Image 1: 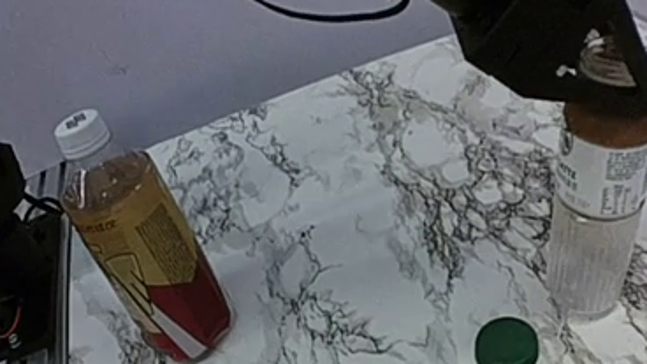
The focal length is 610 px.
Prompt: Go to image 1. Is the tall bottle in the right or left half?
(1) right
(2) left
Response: 2

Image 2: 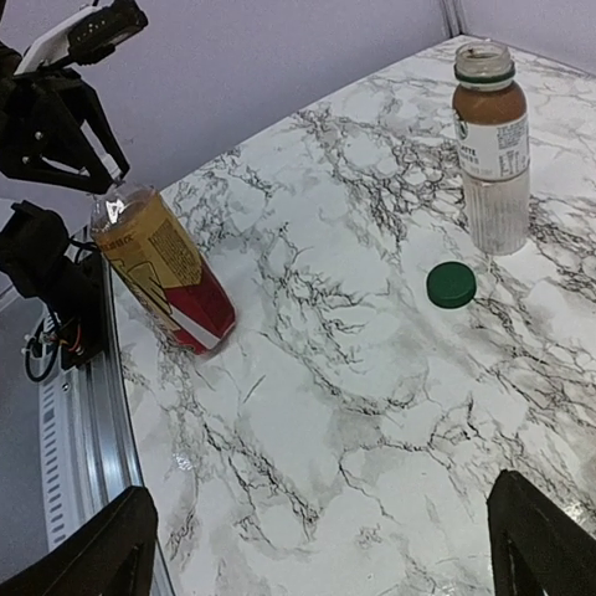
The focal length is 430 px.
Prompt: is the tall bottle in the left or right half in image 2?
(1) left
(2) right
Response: 2

